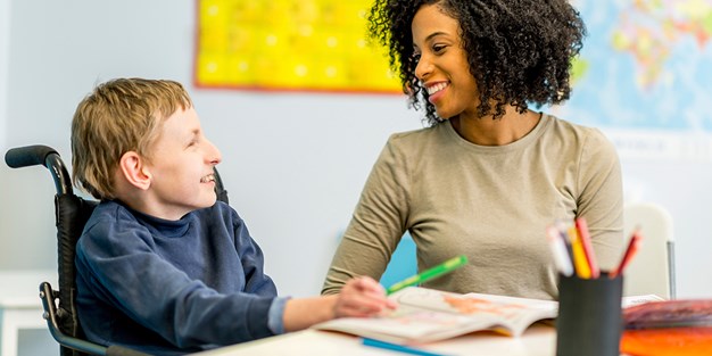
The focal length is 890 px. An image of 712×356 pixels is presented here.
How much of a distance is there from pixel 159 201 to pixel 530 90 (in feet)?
2.44

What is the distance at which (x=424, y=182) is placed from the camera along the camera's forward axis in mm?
1656

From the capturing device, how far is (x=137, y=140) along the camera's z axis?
4.48 feet

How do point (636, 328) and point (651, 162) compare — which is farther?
point (651, 162)

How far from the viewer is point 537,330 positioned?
1.07m

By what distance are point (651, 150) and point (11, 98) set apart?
6.52ft

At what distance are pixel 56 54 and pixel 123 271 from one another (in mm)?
1312

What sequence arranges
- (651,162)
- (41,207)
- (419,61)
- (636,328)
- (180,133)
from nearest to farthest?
(636,328) → (180,133) → (419,61) → (41,207) → (651,162)

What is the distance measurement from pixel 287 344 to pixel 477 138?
0.84m

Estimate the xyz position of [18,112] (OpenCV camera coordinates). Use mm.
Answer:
(-864, -169, 2293)

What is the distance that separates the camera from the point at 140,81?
143cm

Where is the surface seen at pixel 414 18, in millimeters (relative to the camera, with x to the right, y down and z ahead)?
(110, -298, 1677)

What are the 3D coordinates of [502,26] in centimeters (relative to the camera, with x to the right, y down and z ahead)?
(27, -28, 165)

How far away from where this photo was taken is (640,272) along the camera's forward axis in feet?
6.48

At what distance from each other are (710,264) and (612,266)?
160 centimetres

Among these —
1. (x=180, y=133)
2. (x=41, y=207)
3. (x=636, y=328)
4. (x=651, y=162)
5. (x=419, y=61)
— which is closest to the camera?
(x=636, y=328)

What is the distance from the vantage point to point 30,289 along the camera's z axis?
214cm

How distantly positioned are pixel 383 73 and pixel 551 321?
1557 millimetres

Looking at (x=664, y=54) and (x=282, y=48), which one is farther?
(x=664, y=54)

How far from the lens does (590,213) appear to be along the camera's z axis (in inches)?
63.3

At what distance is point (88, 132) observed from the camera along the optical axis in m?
1.38

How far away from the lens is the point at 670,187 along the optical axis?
9.84ft

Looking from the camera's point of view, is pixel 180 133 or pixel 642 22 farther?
pixel 642 22
